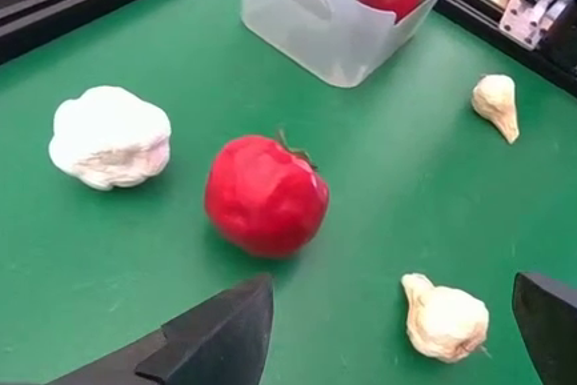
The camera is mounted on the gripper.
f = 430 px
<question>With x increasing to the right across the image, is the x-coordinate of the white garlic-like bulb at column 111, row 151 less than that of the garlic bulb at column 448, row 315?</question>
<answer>Yes.</answer>
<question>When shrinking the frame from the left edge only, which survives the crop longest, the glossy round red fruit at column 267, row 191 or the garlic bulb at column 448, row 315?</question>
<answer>The garlic bulb.</answer>
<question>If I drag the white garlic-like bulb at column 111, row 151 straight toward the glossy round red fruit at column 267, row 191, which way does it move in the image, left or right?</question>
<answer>Right.</answer>
